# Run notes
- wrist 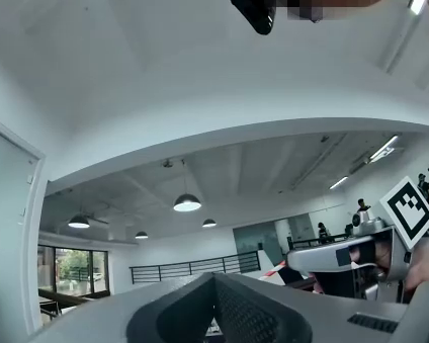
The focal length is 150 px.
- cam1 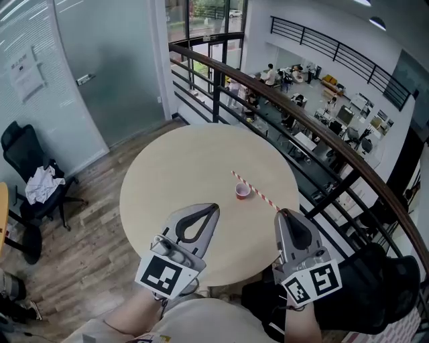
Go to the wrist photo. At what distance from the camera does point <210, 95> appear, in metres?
1.42 m.

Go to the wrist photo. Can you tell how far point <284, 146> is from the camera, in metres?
4.20 m.

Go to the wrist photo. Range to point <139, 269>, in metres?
5.75 m.

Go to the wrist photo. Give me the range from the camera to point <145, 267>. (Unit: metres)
5.78 m.

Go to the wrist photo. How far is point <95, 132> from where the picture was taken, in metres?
1.47 m.

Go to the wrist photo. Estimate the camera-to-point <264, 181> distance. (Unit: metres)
5.96 m.

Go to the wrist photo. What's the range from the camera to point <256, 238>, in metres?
6.36 m.

